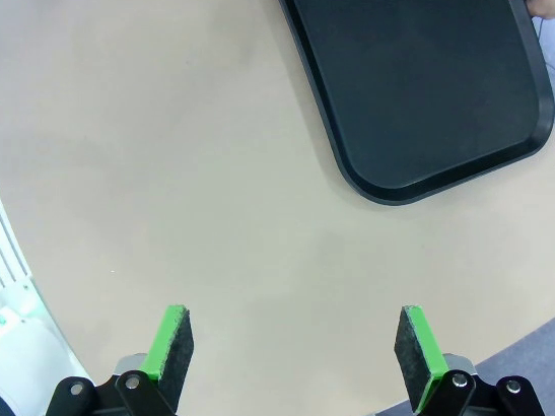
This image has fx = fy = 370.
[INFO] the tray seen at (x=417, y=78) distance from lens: 0.312 m.
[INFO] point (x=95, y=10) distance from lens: 0.281 m.
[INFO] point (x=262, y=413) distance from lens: 0.372 m.
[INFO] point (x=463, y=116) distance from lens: 0.321 m.
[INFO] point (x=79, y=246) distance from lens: 0.322 m.
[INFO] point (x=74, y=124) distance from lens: 0.301 m.
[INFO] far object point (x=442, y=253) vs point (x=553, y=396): Point (x=553, y=396).
